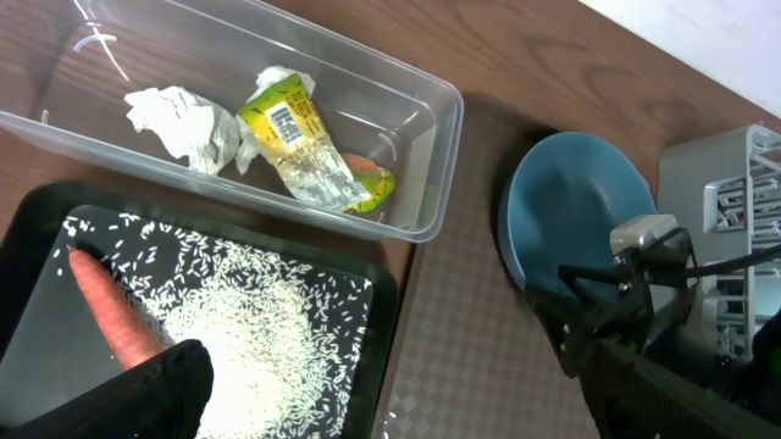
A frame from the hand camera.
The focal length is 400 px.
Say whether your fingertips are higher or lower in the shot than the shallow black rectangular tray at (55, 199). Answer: The fingertips are lower in the shot.
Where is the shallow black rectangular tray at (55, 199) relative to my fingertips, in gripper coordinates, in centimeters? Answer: You'd move 25.3 centimetres left, 4.3 centimetres down and 19.9 centimetres forward.
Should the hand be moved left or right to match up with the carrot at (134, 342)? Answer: Looks like left.
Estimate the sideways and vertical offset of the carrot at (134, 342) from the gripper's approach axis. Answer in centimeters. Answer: The alignment correction needed for the carrot at (134, 342) in the tool frame is 18.5 centimetres left and 13.0 centimetres down.
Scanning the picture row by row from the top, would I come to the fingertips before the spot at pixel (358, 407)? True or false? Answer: True.
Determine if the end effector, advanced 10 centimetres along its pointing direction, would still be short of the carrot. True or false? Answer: true
